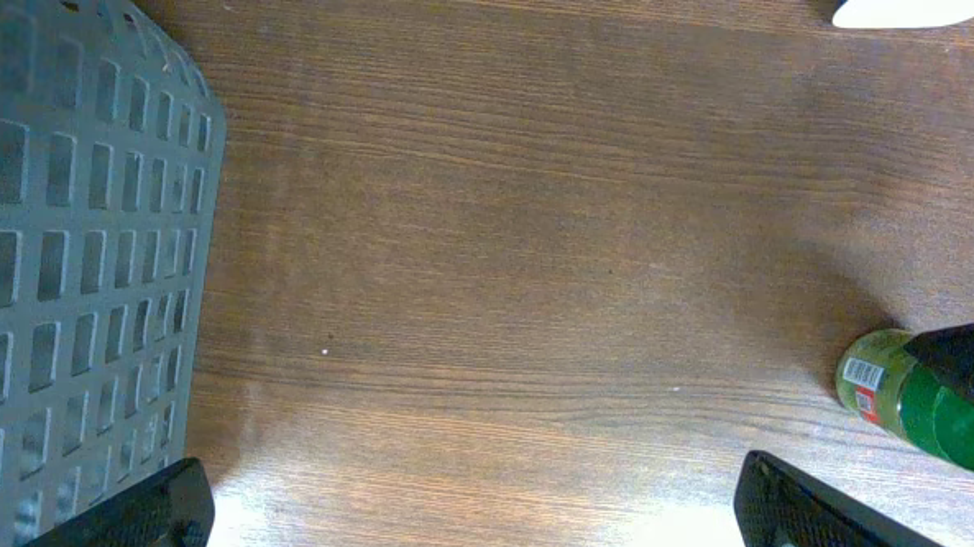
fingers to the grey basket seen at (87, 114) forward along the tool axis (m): 0.153
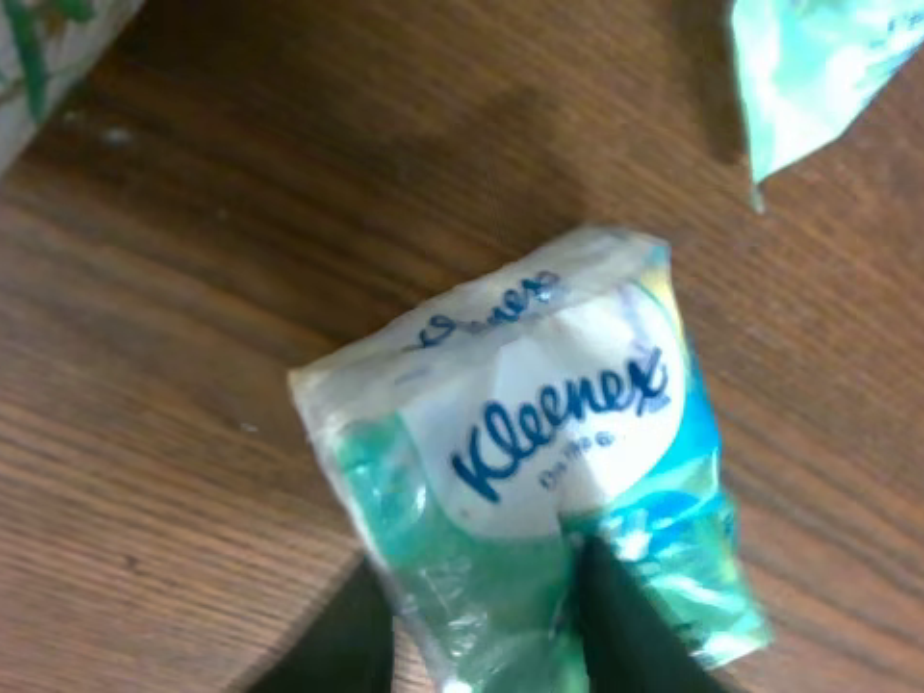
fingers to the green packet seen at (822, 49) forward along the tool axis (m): 0.021
